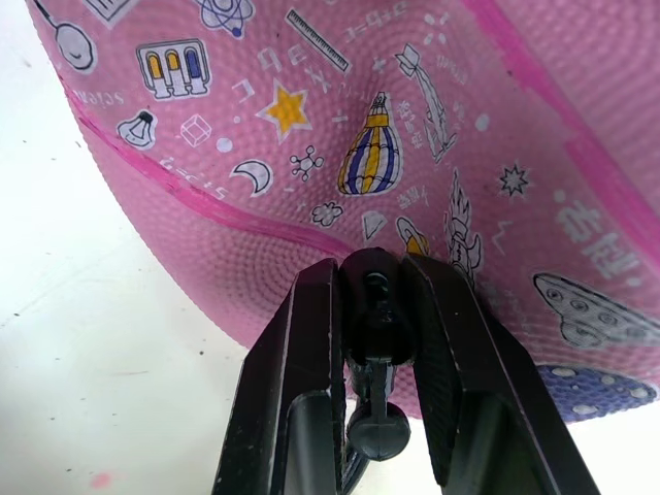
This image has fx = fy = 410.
- camera depth of the point at 235,330: 11.8 cm.
- distance camera to the point at 228,14: 7.5 cm.
- the point at 597,397 distance from viewpoint: 7.3 cm.
- the point at 602,251-to-point at 421,65 depth gap: 2.1 cm.
- the point at 534,354 observed depth: 7.5 cm.
- depth of the point at 454,466: 6.4 cm.
- distance between the point at 421,65 and the point at 597,397: 7.2 cm.
